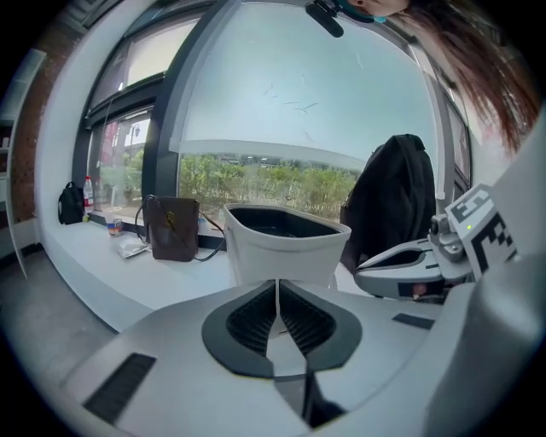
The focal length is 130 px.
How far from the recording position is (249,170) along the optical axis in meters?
0.47

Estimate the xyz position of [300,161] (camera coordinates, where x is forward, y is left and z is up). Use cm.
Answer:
(47.2, -10.0, 21.6)

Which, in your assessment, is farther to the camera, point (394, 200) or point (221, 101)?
point (221, 101)

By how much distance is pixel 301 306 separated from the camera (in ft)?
0.23

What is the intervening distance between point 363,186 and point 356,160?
0.23 meters

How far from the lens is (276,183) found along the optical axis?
492 mm

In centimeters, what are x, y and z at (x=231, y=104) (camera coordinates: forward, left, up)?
(39.1, 16.7, 43.6)

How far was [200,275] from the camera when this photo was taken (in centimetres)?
29.9

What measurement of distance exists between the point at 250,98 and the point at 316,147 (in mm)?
324

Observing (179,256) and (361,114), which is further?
(361,114)

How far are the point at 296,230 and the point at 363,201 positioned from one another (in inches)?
8.93

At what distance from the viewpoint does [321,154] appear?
0.46m

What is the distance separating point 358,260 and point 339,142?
17.71 inches

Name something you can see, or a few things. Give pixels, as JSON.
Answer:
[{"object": "container", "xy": [281, 243]}]

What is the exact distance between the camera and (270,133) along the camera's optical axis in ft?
1.40

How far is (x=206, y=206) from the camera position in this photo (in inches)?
19.40

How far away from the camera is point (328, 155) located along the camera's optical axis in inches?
18.09

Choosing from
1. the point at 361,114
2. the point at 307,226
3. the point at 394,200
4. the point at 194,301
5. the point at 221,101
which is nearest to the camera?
the point at 194,301
